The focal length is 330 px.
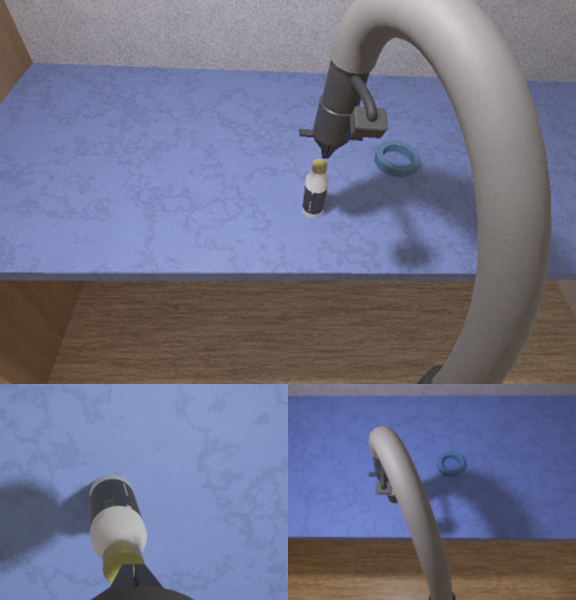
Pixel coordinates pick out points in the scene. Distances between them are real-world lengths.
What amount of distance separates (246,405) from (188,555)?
0.179 meters

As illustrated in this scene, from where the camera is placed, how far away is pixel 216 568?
1.364ft

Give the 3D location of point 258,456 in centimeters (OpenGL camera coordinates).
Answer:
(12.2, 3.7, -36.9)

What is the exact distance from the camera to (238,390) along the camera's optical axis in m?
0.338

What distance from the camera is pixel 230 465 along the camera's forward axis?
367mm

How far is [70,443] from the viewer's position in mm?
331

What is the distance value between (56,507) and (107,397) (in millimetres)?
128

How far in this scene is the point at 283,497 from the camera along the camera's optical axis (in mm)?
392

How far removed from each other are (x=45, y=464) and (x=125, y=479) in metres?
0.083

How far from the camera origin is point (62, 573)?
0.386 m

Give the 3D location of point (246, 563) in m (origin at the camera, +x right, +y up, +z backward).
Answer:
(0.125, -0.088, -0.420)

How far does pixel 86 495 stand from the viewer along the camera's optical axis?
1.162 feet

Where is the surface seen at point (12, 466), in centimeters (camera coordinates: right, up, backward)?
(-13.4, 2.6, -33.0)

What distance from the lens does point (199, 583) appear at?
42.1 cm

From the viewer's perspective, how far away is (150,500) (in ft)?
1.208

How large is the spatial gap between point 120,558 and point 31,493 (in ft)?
0.528
